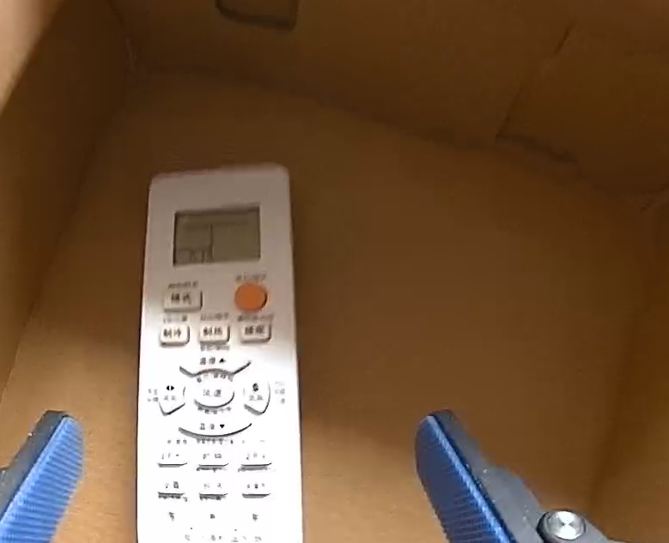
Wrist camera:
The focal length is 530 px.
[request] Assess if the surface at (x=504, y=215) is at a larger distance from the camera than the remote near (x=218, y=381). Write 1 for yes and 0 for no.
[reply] 1
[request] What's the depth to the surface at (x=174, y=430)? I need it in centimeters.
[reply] 14.4 cm
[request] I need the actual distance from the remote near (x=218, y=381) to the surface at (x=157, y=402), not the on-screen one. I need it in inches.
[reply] 0.8 in
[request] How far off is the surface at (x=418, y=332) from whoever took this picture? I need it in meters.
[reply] 0.176 m
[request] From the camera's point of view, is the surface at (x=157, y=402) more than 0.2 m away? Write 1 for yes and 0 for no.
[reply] 0
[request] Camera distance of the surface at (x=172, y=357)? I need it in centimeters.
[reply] 15.0 cm
